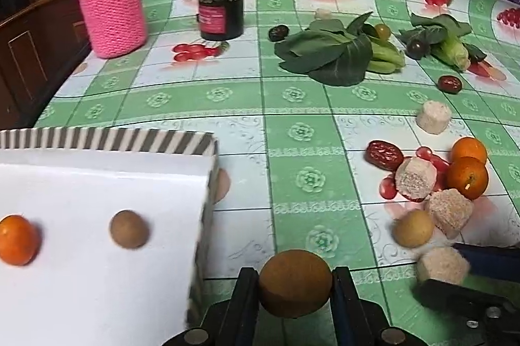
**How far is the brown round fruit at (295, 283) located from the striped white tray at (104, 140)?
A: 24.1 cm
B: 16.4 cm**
B

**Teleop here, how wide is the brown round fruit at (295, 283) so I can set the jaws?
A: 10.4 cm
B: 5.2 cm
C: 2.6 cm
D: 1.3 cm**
C

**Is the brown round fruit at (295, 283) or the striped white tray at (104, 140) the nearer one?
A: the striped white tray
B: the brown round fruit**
B

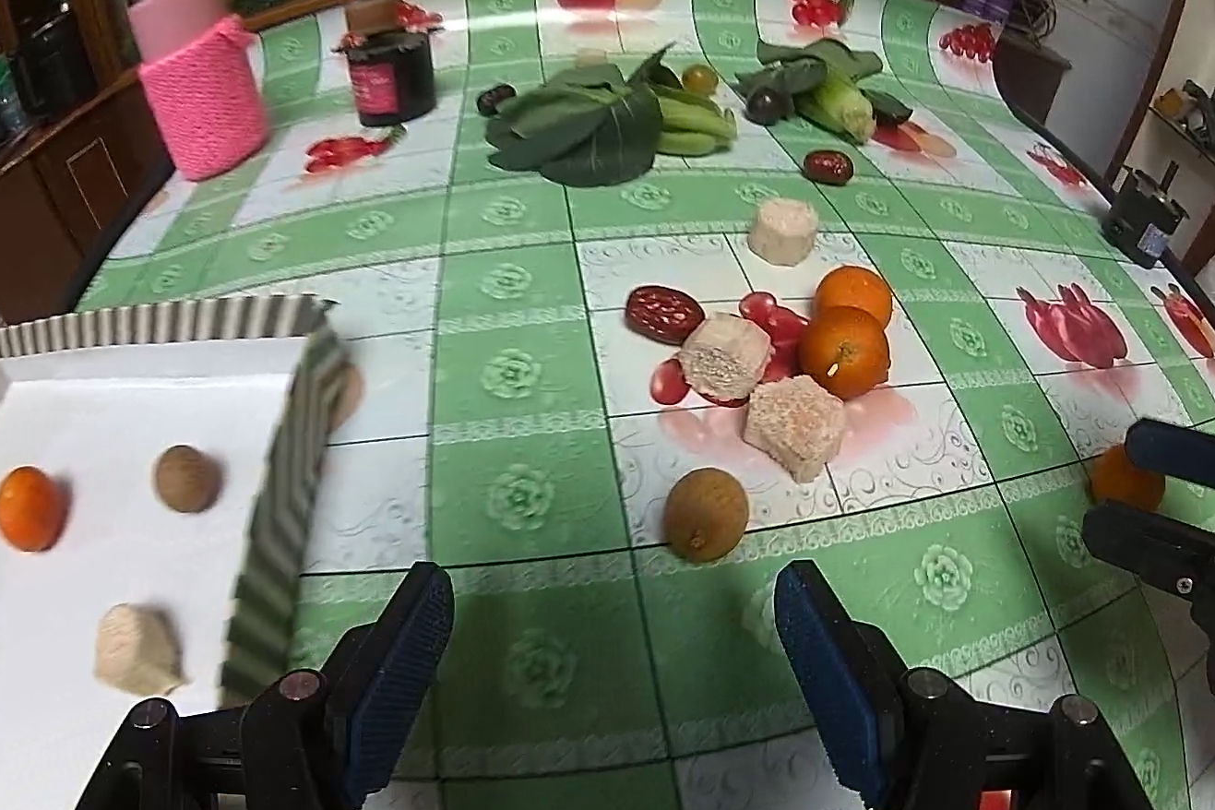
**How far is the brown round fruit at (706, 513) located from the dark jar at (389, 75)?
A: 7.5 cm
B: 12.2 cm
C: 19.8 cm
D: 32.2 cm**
D

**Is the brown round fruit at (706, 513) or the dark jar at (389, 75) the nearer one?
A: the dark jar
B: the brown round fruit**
B

